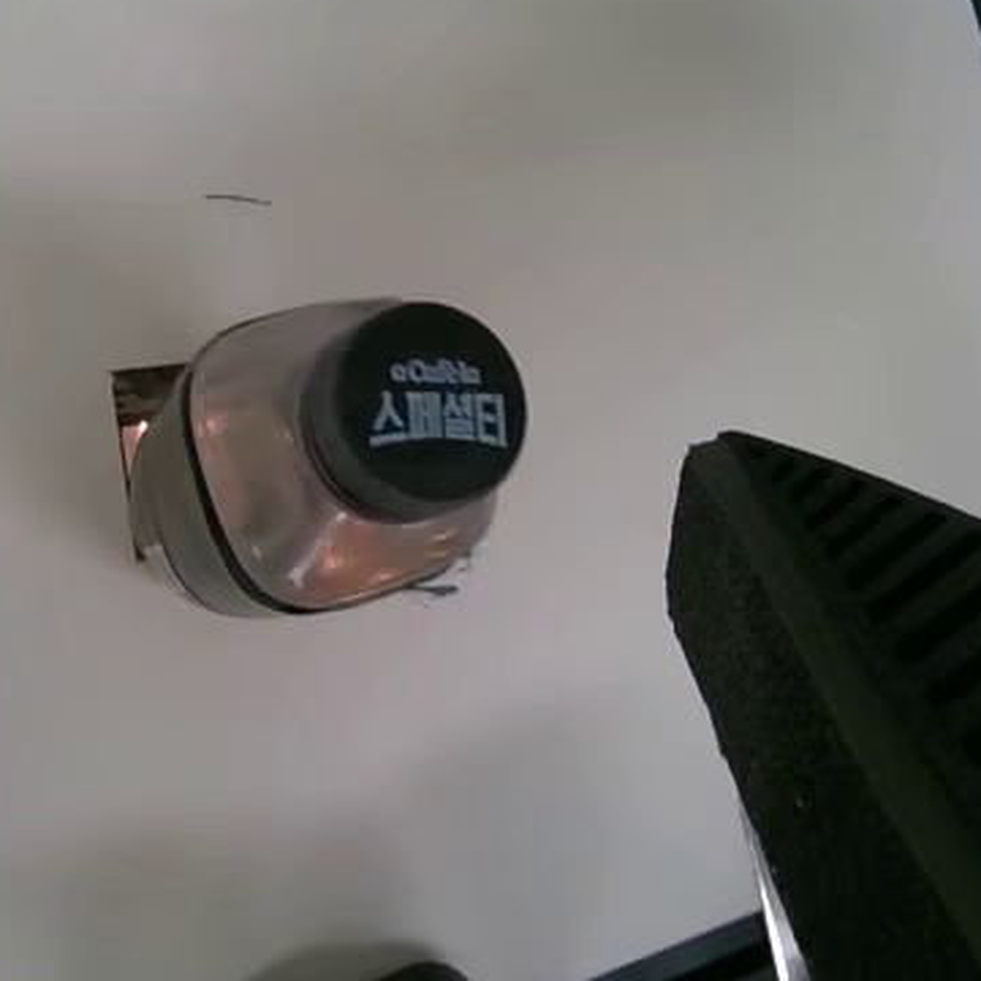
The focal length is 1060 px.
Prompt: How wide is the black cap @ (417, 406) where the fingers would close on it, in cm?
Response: Around 4.1 cm, I'd say.

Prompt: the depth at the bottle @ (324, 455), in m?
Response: That's 0.191 m.

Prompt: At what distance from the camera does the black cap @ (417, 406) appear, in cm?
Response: Looks like 19.1 cm.

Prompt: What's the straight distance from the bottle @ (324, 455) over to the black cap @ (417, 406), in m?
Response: It comes to 0.019 m.

